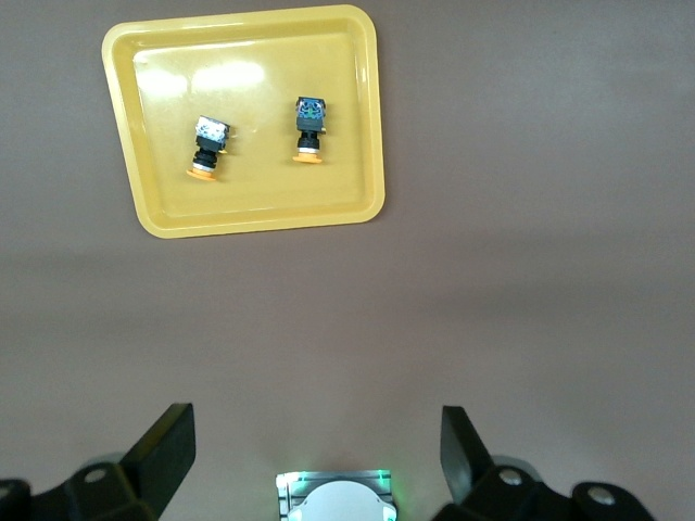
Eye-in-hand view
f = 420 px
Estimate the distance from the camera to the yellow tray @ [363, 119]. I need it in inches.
21.9
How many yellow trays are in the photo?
One tray
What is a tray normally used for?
A tray is normally used for holding or carrying small items together.
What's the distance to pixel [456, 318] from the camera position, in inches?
25.3
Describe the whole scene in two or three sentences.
A shiny yellow tray with rounded corners lies on a plain grey surface, holding small blue, black, white and orange objects. Dark gripper parts reach in from the bottom corners, and a white rounded object with greenish glints shows at the bottom edge.
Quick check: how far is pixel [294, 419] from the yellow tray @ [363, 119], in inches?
18.9
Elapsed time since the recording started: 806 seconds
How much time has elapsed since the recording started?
806 seconds have elapsed since the recording started.
